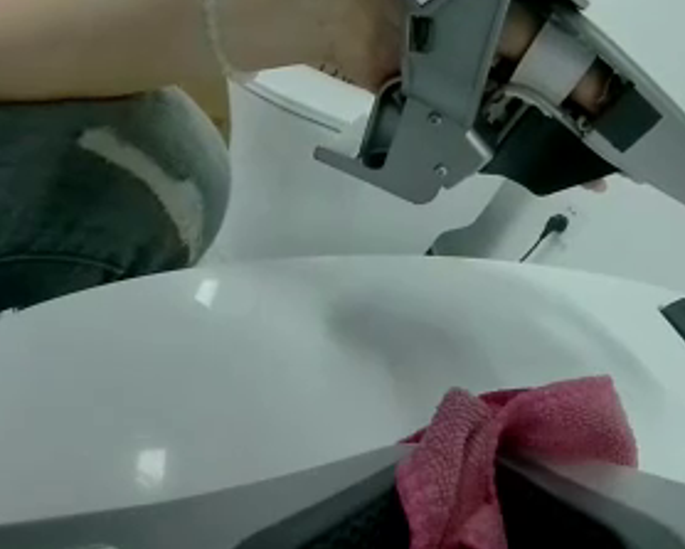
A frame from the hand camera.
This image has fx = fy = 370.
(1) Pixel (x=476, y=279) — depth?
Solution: It's about 9 inches away.
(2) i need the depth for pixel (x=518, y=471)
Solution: I'd say 3 inches.
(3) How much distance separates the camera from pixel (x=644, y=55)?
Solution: 19 inches from the camera.
